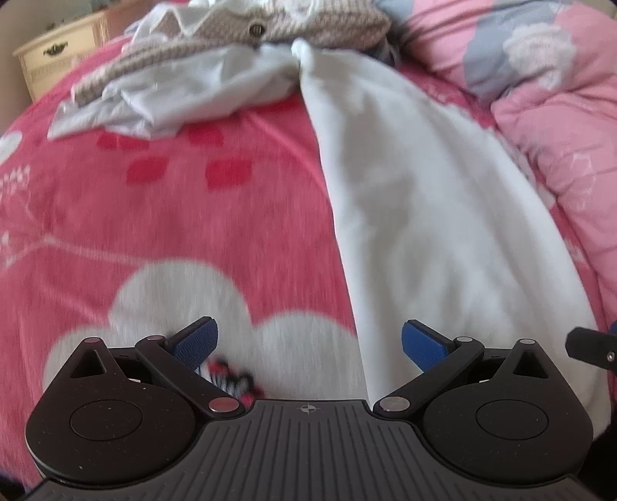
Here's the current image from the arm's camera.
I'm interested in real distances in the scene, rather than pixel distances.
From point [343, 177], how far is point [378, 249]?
0.072m

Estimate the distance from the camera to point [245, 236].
0.217m

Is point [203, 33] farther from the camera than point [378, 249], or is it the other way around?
point [203, 33]

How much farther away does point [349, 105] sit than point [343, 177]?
0.058m

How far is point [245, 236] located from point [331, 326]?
0.094m

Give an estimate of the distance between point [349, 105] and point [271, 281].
0.224m

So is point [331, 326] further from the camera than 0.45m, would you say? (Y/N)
N

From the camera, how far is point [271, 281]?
0.200m

